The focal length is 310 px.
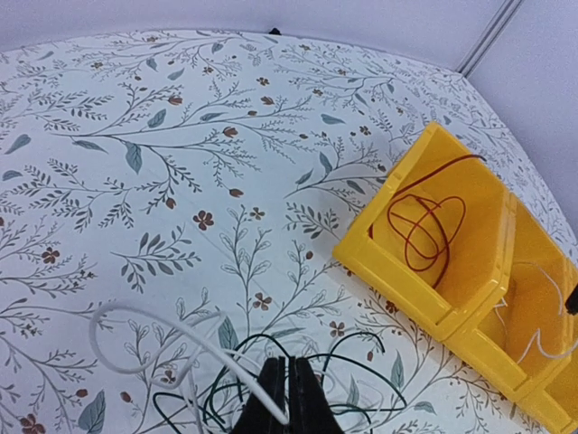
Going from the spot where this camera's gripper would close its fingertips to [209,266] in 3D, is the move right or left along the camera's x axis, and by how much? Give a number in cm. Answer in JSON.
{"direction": "left", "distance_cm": 5.7}

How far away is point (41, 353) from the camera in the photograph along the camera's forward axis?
0.148 m

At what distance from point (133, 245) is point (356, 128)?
0.933ft

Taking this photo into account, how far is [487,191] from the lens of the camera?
0.283m

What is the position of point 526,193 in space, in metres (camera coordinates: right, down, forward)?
(0.446, -0.035, 0.453)

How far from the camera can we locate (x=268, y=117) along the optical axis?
0.329 m

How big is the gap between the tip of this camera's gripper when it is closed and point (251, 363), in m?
0.116

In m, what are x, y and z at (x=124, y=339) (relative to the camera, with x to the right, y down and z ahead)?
(-0.109, 0.085, 0.175)

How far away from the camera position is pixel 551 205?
47.9 cm

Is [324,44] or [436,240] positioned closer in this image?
[436,240]

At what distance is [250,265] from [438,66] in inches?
28.99

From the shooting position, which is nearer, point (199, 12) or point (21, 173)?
point (21, 173)

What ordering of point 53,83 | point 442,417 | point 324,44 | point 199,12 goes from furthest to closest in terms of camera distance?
point 324,44, point 199,12, point 53,83, point 442,417

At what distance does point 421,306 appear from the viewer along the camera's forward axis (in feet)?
0.708

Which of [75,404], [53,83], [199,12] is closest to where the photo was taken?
[75,404]

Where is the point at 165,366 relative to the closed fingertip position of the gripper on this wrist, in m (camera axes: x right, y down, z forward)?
(-0.080, 0.049, 0.082)

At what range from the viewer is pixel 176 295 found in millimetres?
203

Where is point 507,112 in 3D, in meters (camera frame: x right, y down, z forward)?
(0.557, -0.253, 0.612)

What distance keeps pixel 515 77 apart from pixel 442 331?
2.356 ft

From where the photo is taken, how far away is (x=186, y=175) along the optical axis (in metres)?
0.258

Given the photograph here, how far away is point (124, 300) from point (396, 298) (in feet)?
0.655

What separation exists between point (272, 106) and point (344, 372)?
0.926ft

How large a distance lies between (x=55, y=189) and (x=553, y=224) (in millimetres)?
750

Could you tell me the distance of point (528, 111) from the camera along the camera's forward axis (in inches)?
21.97

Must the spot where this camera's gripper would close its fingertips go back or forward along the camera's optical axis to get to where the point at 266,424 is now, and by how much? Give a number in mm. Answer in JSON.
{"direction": "back", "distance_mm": 36}

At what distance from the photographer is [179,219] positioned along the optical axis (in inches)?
9.23

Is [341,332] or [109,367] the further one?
[341,332]
